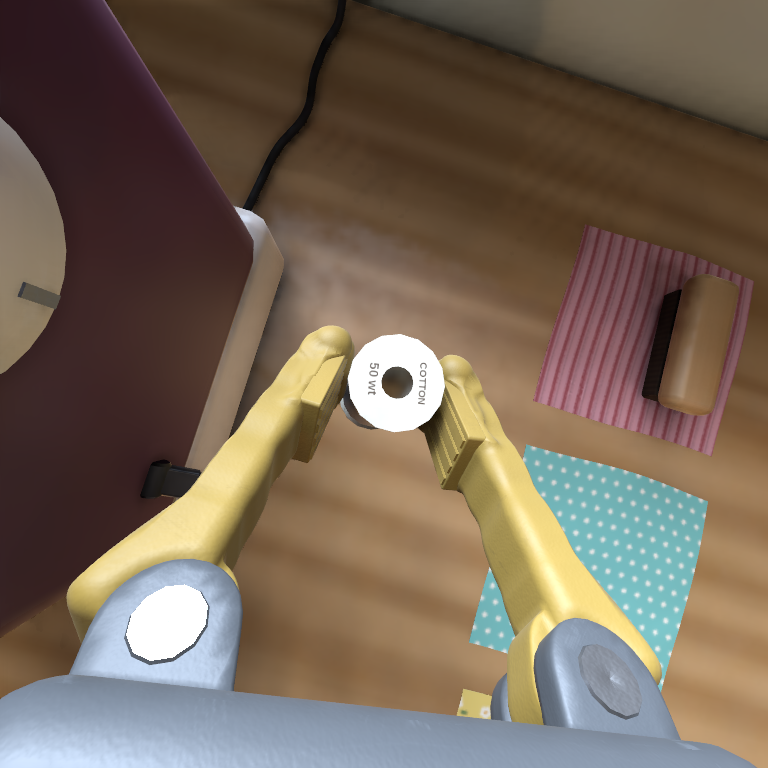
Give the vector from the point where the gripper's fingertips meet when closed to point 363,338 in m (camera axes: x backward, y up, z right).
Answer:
(-0.148, 0.032, -0.016)

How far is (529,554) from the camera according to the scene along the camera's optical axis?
7.9cm

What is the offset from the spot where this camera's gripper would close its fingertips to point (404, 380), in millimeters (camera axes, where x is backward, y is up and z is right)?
(14, -1, 6)

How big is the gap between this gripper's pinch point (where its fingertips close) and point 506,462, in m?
0.054

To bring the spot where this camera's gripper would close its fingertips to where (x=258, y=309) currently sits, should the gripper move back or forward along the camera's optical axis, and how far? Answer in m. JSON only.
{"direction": "forward", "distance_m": 0.110}

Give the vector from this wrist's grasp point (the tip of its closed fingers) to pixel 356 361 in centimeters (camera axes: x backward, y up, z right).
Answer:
(2.6, 0.4, -0.9)

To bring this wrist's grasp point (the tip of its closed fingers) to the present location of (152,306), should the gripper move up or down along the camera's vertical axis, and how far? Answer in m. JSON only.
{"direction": "up", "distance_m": 0.025}

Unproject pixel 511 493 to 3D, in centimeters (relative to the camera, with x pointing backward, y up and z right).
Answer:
(-9.1, -2.6, 3.1)

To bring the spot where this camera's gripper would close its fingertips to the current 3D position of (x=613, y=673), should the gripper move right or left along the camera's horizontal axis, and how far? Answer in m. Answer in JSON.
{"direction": "right", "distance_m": 0.034}

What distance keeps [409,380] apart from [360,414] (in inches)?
0.75

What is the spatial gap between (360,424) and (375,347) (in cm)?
5.5

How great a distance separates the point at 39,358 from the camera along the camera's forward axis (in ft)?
0.316

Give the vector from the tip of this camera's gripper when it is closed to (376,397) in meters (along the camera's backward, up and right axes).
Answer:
(0.026, -0.006, -0.003)

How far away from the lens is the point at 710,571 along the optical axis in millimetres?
288

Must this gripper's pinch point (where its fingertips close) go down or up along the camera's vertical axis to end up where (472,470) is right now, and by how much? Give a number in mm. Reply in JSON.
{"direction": "down", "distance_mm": 26}

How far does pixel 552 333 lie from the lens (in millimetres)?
292

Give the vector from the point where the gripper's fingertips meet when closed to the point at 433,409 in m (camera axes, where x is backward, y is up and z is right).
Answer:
(0.024, -0.010, 0.014)

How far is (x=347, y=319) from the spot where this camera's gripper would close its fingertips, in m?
0.158

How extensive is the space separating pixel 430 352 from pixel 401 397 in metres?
0.016

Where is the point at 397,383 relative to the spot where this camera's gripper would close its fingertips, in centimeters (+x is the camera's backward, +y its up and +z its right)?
(0.3, -0.2, 0.4)
